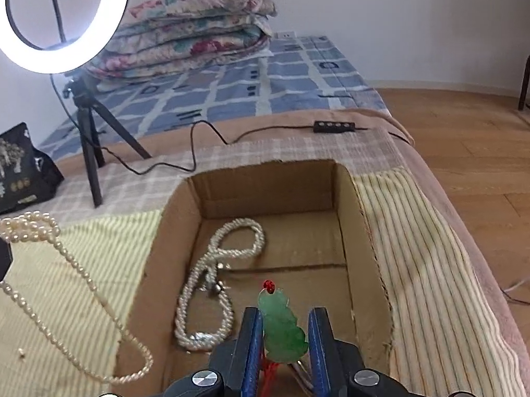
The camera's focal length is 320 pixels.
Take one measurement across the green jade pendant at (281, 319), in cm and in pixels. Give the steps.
Real span: about 3.0 cm
Endpoints: (277, 288), (288, 363)
Span in pixels = sqrt((288 - 277)^2 + (363 - 288)^2) = 76 px
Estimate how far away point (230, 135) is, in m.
0.51
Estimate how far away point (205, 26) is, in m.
0.89
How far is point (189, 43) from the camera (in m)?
0.94
